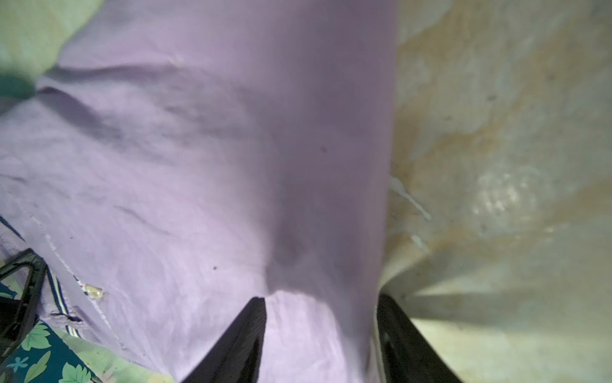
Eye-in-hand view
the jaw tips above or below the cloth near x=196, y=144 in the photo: below
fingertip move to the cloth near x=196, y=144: 0.043 m to the left; 0.066 m up; 0.016 m forward
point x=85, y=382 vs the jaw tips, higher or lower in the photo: lower
